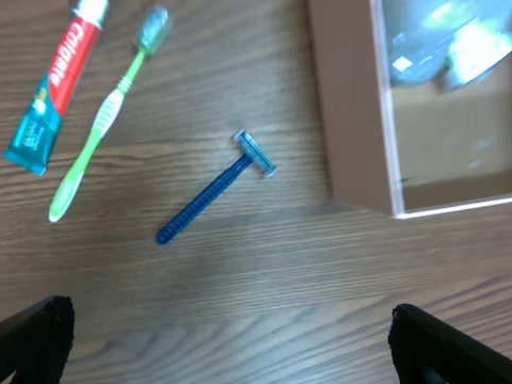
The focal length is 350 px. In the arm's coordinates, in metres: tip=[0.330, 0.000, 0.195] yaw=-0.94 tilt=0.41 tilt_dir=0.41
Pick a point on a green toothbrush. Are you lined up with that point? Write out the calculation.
Green toothbrush: at (157, 26)
Spot straight below the gripper: (208, 219)
Offset right in the image ≈ -0.040 m
Offset up in the image ≈ 0.149 m
Image right, in the arm's axes = (cos(yaw), sin(yaw)) = (cos(-0.94), sin(-0.94)) = (0.590, -0.808)
Image up, in the arm's axes = (-sin(yaw), cos(yaw)) = (0.808, 0.590)
Move = offset right · image right + offset up · image up = -0.040 · (0.590, -0.808) + 0.149 · (0.808, 0.590) = (0.097, 0.120) m
New position = tip + move = (0.330, 0.000) + (0.097, 0.120) = (0.427, 0.120) m
Distance to move = √(0.097² + 0.120²) = 0.154 m
Lined up (within 0.02 m)? 0.154 ≥ 0.02, so no
